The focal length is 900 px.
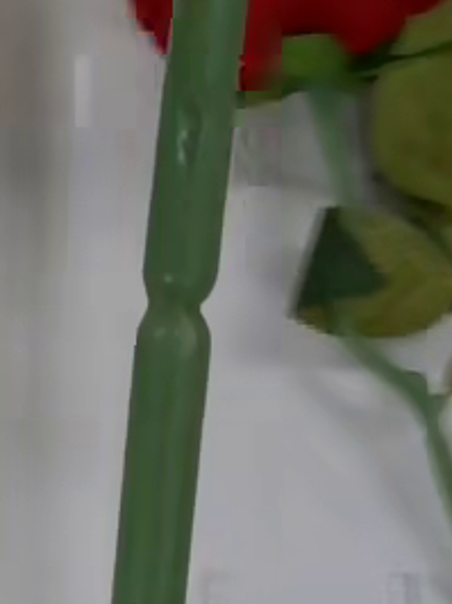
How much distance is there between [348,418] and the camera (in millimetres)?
244

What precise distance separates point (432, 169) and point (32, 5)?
0.410 feet

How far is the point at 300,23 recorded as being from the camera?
0.20m

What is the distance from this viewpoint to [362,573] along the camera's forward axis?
0.787 ft

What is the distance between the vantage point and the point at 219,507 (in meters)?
0.24

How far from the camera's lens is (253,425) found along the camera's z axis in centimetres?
24.5

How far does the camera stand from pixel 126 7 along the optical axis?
0.851 ft

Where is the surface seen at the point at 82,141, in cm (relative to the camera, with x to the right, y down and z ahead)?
(-4.1, -4.6, 25.5)

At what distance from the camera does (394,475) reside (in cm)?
24.2

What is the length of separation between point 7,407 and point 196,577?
0.224 feet

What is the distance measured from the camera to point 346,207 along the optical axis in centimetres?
22.8

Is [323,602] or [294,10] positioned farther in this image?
[323,602]

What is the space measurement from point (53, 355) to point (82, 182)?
5.0cm

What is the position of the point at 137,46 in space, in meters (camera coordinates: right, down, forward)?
(-0.026, -0.075, 0.258)

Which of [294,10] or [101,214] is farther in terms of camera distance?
[101,214]

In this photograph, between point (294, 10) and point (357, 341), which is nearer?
point (294, 10)

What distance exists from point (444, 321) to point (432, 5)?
7.9 cm

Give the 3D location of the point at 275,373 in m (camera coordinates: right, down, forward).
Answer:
(0.013, 0.019, 0.246)

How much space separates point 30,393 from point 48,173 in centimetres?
6.4

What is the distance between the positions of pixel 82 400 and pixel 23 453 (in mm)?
22

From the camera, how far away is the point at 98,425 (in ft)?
0.81
